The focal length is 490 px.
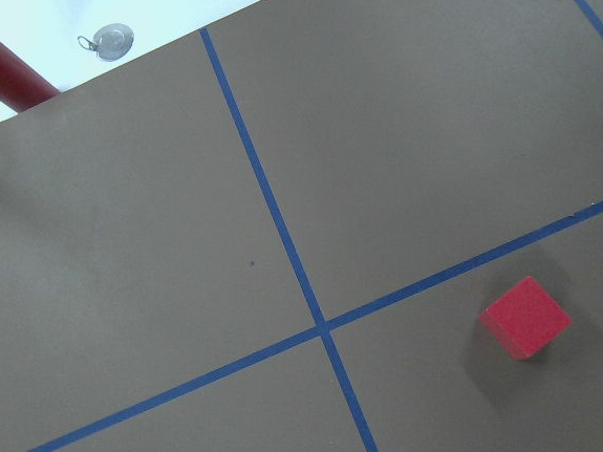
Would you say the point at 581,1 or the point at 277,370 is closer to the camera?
the point at 277,370

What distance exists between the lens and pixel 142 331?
0.52m

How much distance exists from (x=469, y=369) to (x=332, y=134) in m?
0.28

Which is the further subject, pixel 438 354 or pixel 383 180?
pixel 383 180

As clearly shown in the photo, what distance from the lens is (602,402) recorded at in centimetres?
42.9

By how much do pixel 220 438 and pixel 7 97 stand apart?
19.79 inches

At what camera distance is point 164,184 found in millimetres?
563

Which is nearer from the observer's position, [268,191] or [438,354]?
[438,354]

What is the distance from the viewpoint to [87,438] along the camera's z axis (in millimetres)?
499

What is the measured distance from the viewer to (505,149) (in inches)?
19.90

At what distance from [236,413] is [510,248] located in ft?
1.03

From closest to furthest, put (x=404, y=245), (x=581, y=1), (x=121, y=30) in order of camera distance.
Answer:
1. (x=404, y=245)
2. (x=581, y=1)
3. (x=121, y=30)

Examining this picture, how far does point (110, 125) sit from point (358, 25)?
0.32 meters

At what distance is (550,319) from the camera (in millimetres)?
408

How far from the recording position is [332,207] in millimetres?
521

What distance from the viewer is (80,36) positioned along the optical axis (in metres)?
0.72

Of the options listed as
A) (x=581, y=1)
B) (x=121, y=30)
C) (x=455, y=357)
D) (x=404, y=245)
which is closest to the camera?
(x=455, y=357)

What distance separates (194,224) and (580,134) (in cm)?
41.8

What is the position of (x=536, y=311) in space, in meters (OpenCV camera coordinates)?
(0.199, 0.073, 0.412)

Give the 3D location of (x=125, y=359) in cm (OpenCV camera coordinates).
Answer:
(-18.6, 14.0, 51.5)

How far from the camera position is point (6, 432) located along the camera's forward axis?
0.52 metres

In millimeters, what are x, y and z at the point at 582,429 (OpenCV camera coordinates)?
(247, 179, 426)

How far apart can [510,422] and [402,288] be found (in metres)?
0.15
